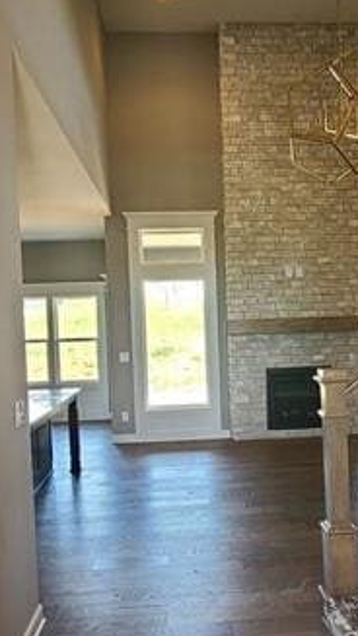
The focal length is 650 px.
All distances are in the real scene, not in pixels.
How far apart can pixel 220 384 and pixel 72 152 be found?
3998 millimetres

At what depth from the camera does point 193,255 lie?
8114mm

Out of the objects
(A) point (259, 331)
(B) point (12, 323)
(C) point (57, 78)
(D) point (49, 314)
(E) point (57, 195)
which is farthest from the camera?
(D) point (49, 314)

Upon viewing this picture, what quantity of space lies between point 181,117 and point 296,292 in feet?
8.47

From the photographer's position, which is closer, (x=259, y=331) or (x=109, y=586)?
(x=109, y=586)

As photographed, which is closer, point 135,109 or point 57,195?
point 57,195

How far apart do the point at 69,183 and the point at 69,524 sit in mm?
2947

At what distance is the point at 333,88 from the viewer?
788cm

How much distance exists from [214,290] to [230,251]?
56 cm

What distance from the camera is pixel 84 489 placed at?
5.83 metres

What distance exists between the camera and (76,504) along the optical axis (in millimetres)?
5281

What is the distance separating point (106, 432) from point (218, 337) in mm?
2181

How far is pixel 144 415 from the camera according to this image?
26.5ft

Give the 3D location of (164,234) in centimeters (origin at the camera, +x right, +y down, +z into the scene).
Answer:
(-16, -102, 812)

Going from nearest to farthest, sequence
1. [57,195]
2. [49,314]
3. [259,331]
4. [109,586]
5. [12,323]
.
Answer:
[12,323], [109,586], [57,195], [259,331], [49,314]

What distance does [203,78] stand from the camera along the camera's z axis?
815 centimetres

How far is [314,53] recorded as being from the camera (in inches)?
312

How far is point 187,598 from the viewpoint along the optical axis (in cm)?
330

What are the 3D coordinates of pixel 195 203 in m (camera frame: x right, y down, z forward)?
(0.22, -1.40, 8.09)

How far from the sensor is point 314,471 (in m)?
5.95

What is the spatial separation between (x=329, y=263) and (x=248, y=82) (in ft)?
7.81

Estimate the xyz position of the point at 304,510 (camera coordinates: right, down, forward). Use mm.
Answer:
(943, 1445, 4704)
